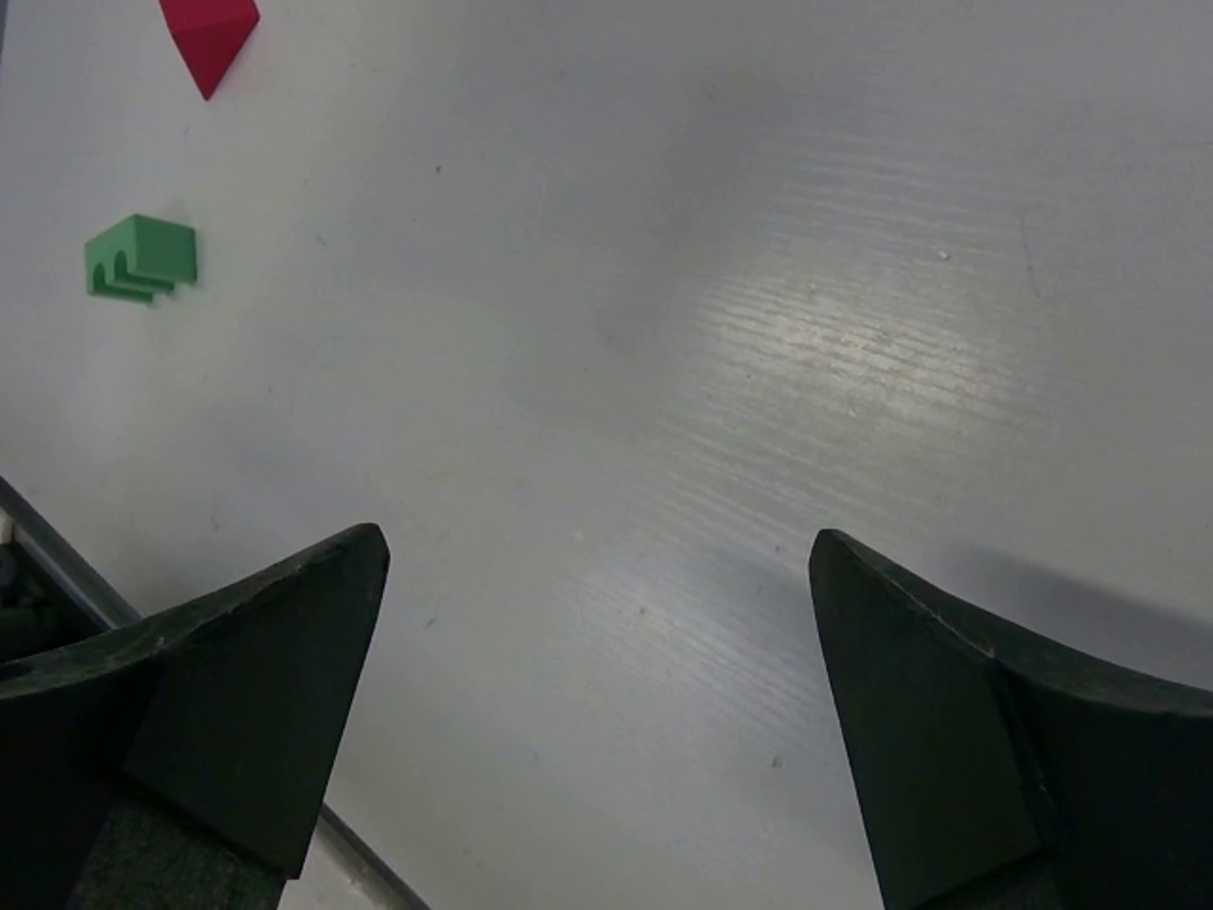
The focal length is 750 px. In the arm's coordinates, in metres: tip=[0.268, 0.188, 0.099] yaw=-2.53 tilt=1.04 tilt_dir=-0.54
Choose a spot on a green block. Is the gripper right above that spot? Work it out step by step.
Green block: at (141, 256)
Going straight down, the gripper lands at: (765, 525)
Offset right in the image ≈ -0.319 m
Offset up in the image ≈ 0.123 m
Image right, in the arm's axes = (cos(yaw), sin(yaw)) = (cos(-2.53), sin(-2.53)) = (-0.819, -0.574)
Image up, in the arm's axes = (-sin(yaw), cos(yaw)) = (0.574, -0.819)
Move = offset right * image right + offset up * image up = -0.319 * (-0.819, -0.574) + 0.123 * (0.574, -0.819) = (0.332, 0.082) m
Goal = tip + move = (0.268, 0.188) + (0.332, 0.082) = (0.600, 0.270) m
Distance to move = sqrt(0.332^2 + 0.082^2) = 0.342 m
Lined up (within 0.02 m)? 0.342 >= 0.02, so no
